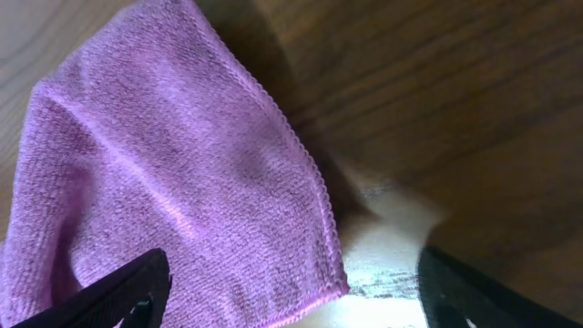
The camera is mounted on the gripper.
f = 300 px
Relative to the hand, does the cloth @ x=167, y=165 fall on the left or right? left
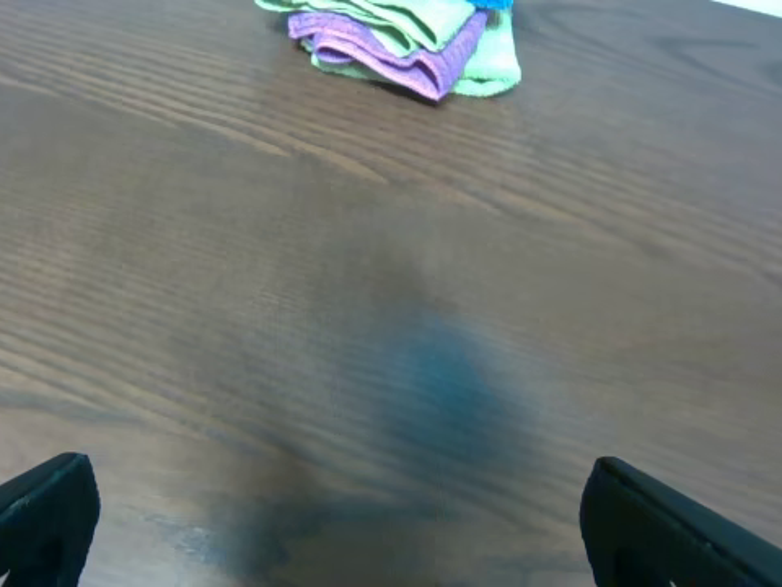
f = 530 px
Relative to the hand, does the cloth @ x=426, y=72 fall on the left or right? right
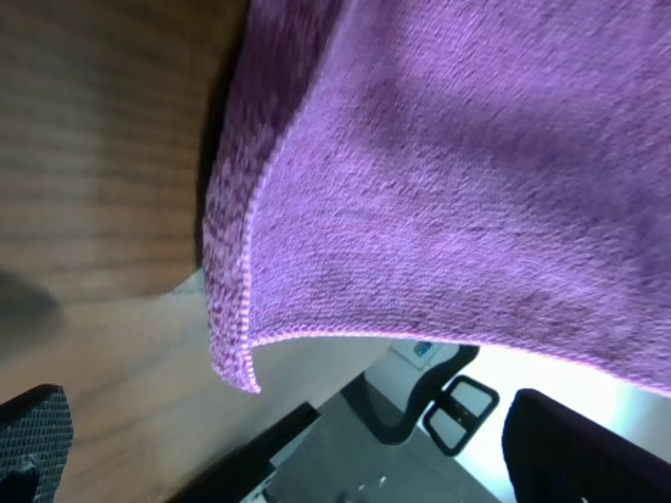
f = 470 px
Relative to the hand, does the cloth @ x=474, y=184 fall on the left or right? right
